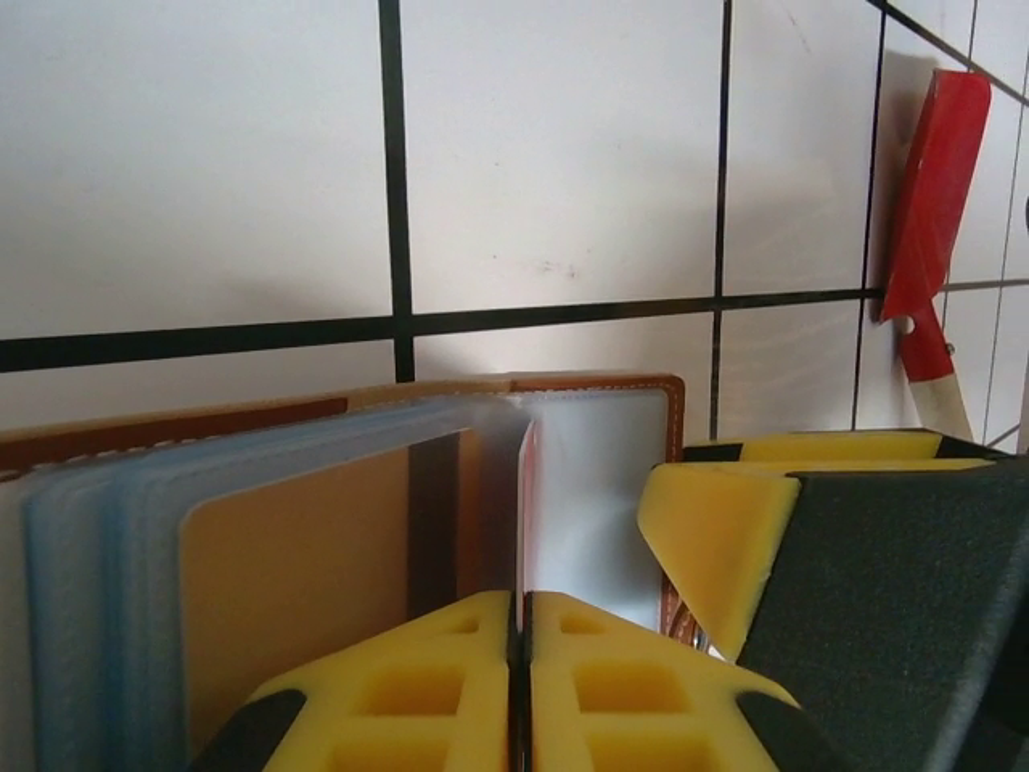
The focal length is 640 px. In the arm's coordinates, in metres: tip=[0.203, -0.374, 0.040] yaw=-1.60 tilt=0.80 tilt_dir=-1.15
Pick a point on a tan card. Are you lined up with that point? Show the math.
Tan card: pixel (306, 578)
Going straight down, the gripper lands at: (427, 570)
Offset right in the image ≈ -0.023 m
Offset up in the image ≈ 0.006 m
Image right, in the arm's axes = (cos(yaw), sin(yaw)) = (cos(-1.60), sin(-1.60)) = (-0.029, -1.000)
Image up, in the arm's axes = (-sin(yaw), cos(yaw)) = (1.000, -0.029)
Move = offset right × image right + offset up × image up = -0.023 × (-0.029, -1.000) + 0.006 × (1.000, -0.029) = (0.007, 0.023) m
Goal = tip + move = (0.203, -0.374) + (0.007, 0.023) = (0.210, -0.351) m
Length of the move = √(0.007² + 0.023²) = 0.024 m
Lined up (within 0.02 m)? 0.024 ≥ 0.02, so no
